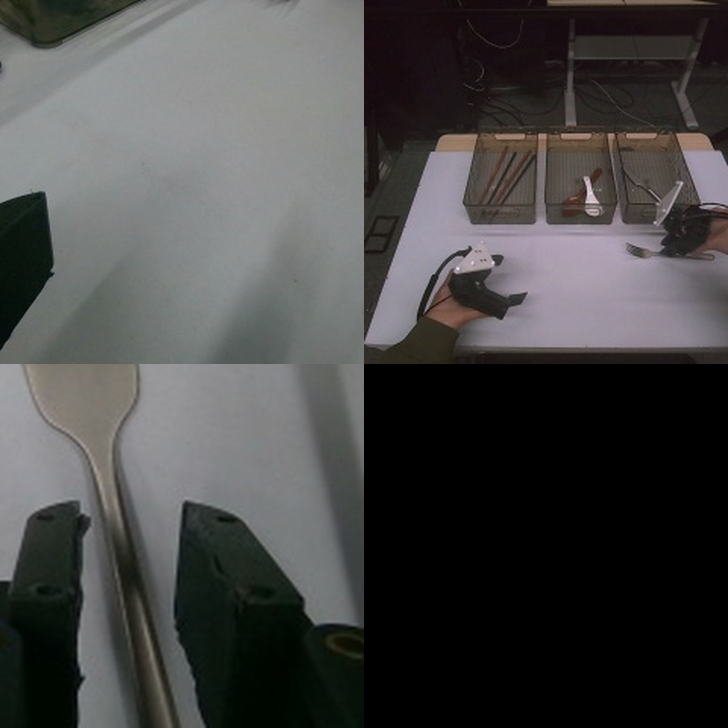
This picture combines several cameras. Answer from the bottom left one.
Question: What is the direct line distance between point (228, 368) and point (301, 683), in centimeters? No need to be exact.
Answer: 8

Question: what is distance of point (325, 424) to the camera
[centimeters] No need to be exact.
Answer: 13

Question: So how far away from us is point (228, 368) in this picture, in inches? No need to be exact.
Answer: 5

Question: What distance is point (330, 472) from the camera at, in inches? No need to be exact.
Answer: 5

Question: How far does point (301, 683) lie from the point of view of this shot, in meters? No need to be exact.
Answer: 0.07

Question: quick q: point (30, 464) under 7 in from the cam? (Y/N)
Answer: Y

